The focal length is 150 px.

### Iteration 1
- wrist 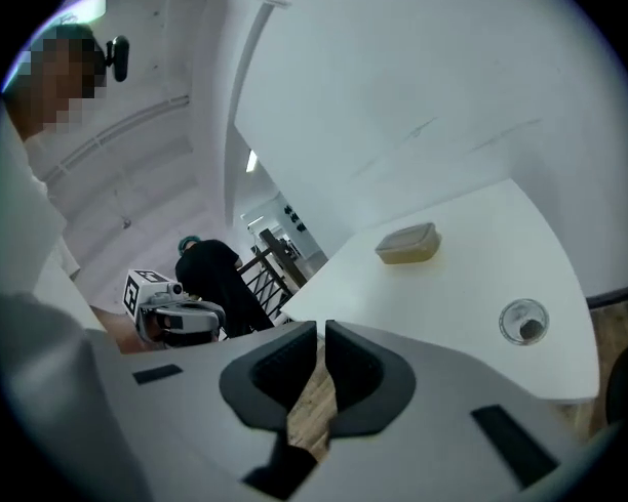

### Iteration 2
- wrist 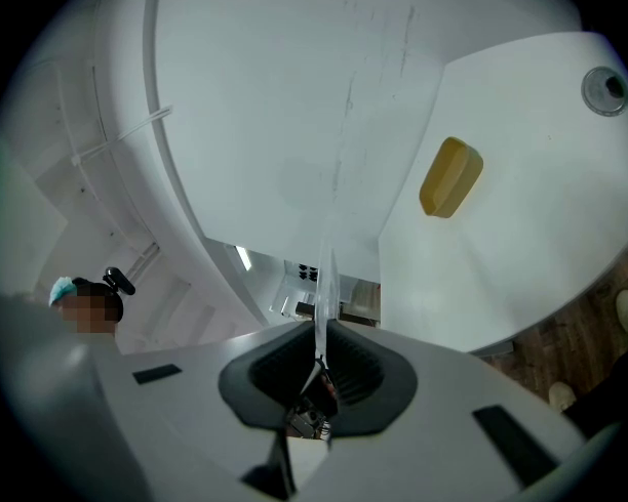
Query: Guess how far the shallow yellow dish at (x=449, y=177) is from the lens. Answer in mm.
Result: about 264mm
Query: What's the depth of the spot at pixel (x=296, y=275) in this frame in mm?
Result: about 5318mm
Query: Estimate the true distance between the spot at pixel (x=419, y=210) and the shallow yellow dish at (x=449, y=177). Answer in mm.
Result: about 155mm
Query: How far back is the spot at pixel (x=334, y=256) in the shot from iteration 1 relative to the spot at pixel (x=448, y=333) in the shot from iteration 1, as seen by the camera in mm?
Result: about 664mm
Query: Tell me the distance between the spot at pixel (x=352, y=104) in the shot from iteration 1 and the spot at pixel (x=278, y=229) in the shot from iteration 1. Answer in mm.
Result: about 4765mm
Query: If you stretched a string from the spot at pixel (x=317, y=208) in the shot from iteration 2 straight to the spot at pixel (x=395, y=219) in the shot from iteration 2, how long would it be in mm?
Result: about 378mm
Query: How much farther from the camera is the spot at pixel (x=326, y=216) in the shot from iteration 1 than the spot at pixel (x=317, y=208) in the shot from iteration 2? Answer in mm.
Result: 256mm
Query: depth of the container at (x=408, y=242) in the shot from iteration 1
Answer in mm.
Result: about 345mm
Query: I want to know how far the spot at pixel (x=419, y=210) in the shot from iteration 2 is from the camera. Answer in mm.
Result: about 413mm
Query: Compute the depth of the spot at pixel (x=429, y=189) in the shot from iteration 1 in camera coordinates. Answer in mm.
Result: about 493mm
